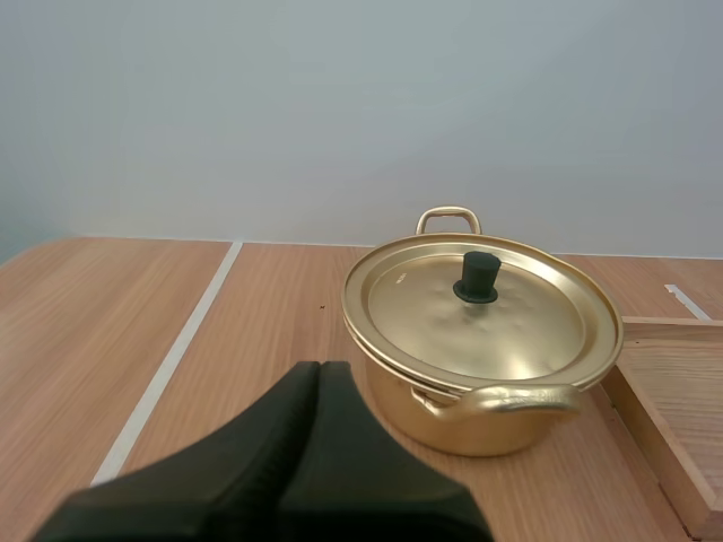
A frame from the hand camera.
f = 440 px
**How far from the camera would you say the black knob is?
A: 10 inches
B: 6 inches**
A: 10 inches

**Does the width of the golden pot exceed 10 inches?
A: Yes
B: No**
B: No

**What is the true 3D distance from the golden pot @ (x=486, y=333) to the wooden tray @ (x=663, y=388)?
A: 9 inches
B: 6 inches**
B: 6 inches

**Tell me how far into the scene the golden pot sits, measured from the camera.
A: 6 inches
B: 27 inches
C: 10 inches
D: 16 inches**
C: 10 inches

